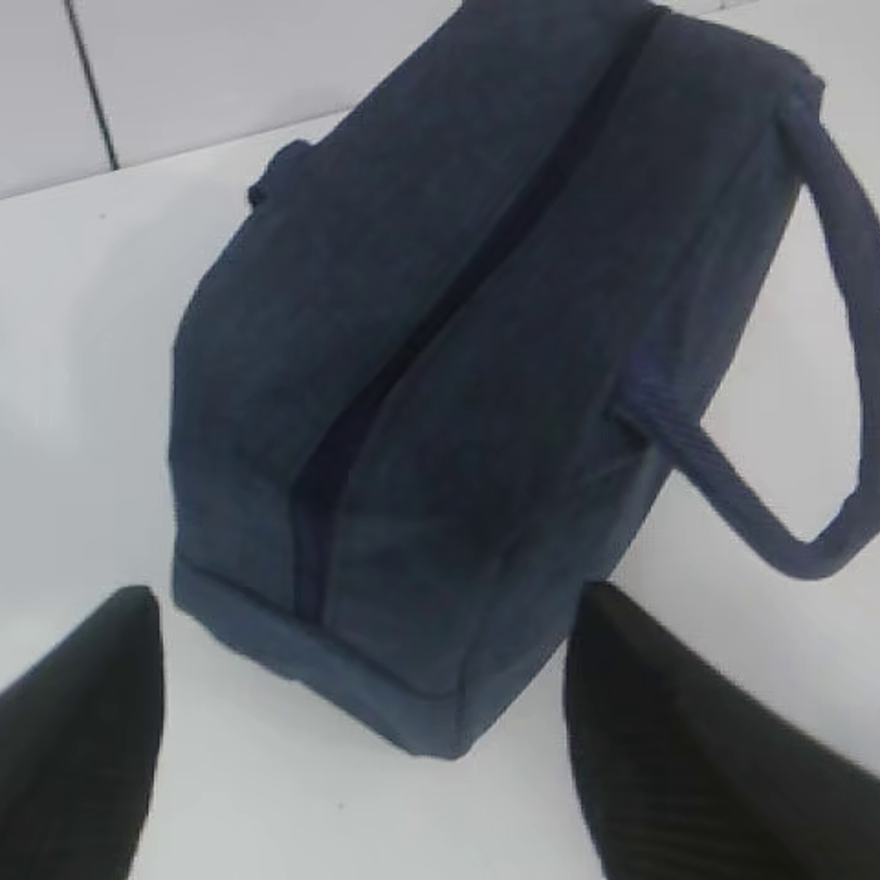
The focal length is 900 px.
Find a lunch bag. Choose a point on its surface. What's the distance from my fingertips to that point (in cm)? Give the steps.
Where the fingertips would meet: pixel (365, 647), depth ≈ 12.0 cm
Lunch bag: pixel (495, 351), depth ≈ 18.4 cm
Ahead = object depth − fingertip depth = 18.4 − 12.0 = 6.4 cm
Right of the fingertips ≈ 2.8 cm
Down from the fingertips ≈ -4.4 cm
Distance = √(ahead² + right² + down²) = √(6.4² + 2.8² + (-4.4)²) = 8.3 cm
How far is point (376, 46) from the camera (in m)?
0.449
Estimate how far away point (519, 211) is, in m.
0.202
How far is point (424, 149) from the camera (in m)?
0.210
